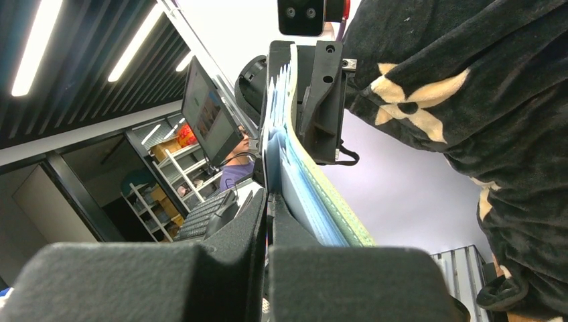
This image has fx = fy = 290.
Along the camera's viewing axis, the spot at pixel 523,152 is 35 centimetres out.
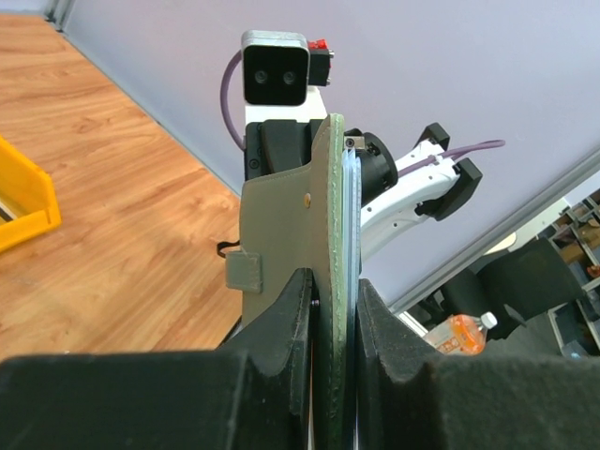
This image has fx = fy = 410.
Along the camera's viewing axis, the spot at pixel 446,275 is 91 centimetres out.
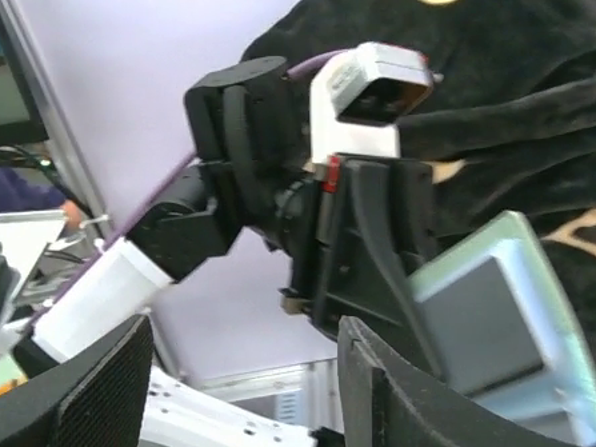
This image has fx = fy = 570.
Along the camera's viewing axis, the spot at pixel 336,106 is 32 centimetres out.
